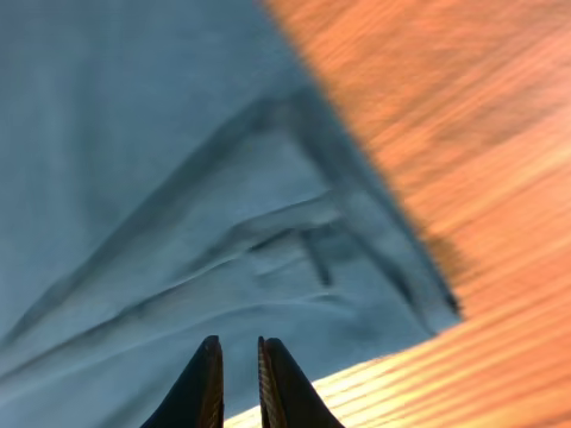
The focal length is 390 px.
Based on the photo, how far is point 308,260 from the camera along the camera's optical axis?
185 mm

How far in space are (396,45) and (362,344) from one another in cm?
14.0

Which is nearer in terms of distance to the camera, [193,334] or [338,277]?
[338,277]

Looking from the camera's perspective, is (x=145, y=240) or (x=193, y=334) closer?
(x=145, y=240)

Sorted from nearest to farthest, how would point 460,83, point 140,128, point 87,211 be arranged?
point 460,83 < point 140,128 < point 87,211

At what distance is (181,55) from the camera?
15.3 centimetres

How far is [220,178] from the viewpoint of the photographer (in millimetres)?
174

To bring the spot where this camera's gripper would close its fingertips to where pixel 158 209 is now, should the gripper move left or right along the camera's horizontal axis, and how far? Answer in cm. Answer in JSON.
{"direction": "left", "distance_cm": 5.3}

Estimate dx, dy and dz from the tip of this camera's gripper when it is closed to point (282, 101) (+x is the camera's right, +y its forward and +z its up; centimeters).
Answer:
(0.8, 6.2, 8.0)

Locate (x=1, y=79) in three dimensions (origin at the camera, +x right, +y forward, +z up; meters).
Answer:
(-0.132, 0.166, 0.063)

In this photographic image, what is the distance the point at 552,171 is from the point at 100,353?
252mm

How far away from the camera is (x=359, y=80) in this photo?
15.0cm

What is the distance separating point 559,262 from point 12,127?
25.5 centimetres

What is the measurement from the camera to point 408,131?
0.16 m

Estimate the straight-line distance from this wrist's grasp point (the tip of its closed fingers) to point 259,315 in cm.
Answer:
11.0

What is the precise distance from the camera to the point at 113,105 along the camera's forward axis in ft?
0.54

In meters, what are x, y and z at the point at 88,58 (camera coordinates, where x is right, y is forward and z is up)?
(-0.085, 0.158, 0.067)

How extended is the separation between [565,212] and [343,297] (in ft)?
0.32

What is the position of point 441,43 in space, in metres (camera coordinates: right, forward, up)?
(0.055, 0.142, 0.061)

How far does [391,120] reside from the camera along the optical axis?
15.5 cm

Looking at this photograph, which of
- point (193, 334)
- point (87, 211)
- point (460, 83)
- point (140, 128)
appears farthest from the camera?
point (193, 334)

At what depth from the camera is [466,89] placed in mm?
147

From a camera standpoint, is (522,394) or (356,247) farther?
(522,394)

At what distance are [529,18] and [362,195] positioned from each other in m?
0.08

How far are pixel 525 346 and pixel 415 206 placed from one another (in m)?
0.09

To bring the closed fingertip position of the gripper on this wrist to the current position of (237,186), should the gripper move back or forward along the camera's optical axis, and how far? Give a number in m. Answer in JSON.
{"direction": "forward", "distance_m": 0.080}

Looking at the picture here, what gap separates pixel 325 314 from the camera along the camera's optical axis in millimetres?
197
